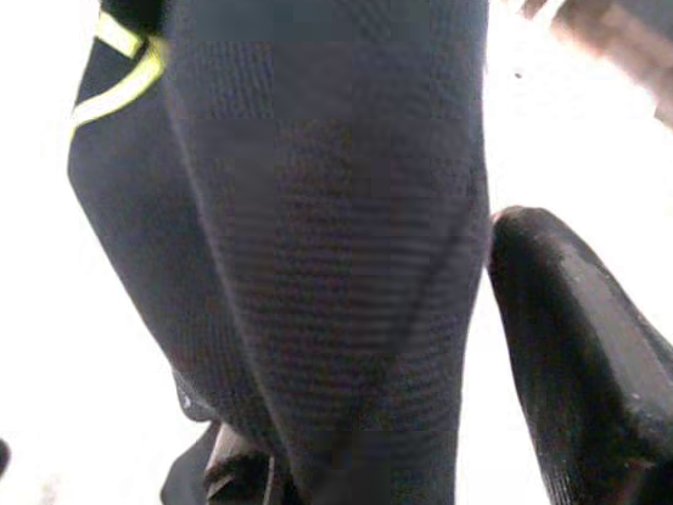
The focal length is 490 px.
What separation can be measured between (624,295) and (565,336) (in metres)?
0.012

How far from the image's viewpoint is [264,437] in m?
0.063

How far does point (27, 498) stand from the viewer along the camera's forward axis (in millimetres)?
612

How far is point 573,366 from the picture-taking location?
0.063 metres

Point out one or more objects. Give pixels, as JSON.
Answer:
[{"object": "cloth", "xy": [329, 207]}]

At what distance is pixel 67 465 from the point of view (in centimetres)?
63.4

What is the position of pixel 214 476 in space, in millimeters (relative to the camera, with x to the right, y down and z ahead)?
(-15, 28, 63)

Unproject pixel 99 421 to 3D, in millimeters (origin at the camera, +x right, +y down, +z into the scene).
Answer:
(-316, 226, 665)

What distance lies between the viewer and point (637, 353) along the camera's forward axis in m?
0.059

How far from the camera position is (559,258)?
0.237 feet

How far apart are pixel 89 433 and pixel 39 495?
0.083 m

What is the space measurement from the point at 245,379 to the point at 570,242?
0.172 feet

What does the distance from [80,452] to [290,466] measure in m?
0.706

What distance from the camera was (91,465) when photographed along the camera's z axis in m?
0.640

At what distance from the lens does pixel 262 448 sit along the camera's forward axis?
63 mm
